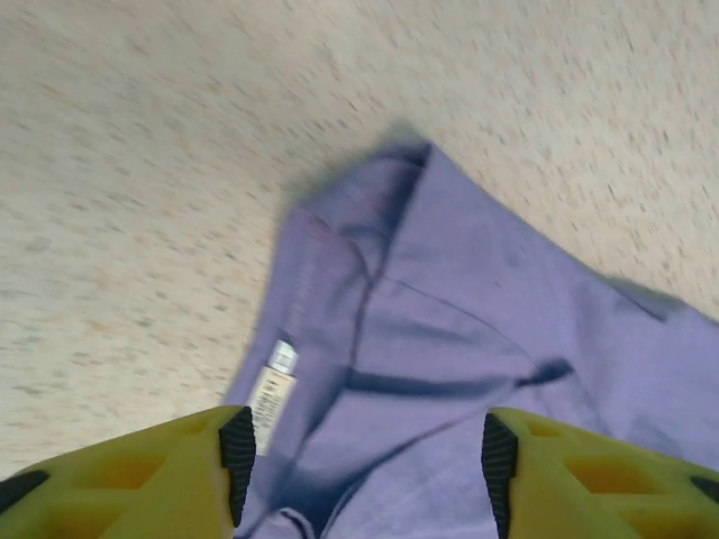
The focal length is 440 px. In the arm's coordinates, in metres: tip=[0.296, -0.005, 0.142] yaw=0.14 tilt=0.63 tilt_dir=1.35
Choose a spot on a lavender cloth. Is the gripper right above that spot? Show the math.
Lavender cloth: at (428, 311)
Where the gripper would land: (302, 364)
Gap right in the picture ≈ 0.067 m
Gap up in the picture ≈ 0.027 m
Picture right, in the arm's axes = (cos(yaw), sin(yaw)) = (cos(0.14), sin(0.14)) = (0.990, 0.140)
Picture up, in the arm's axes = (-sin(yaw), cos(yaw)) = (-0.140, 0.990)
Move = gap right * picture right + gap up * picture up = 0.067 * (0.990, 0.140) + 0.027 * (-0.140, 0.990) = (0.063, 0.036) m
Target = tip + move = (0.296, -0.005) + (0.063, 0.036) = (0.359, 0.031) m
Length of the move = sqrt(0.063^2 + 0.036^2) = 0.073 m
Lined up (within 0.02 m)? 0.073 >= 0.02, so no
